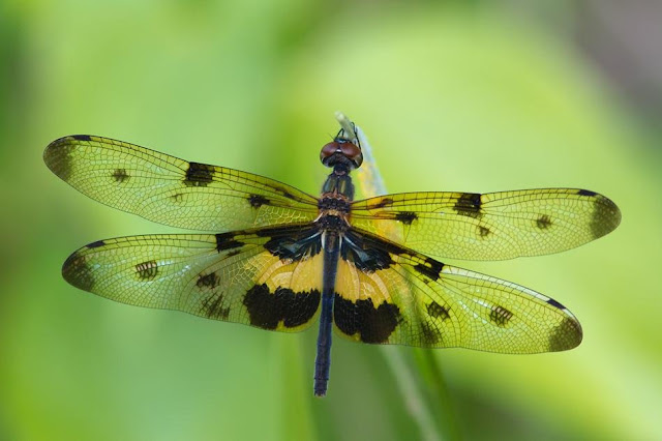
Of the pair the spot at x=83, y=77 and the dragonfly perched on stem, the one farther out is the spot at x=83, y=77.
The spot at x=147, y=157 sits fourteen centimetres from the camera.
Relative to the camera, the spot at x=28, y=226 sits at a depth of eighteen centimetres.
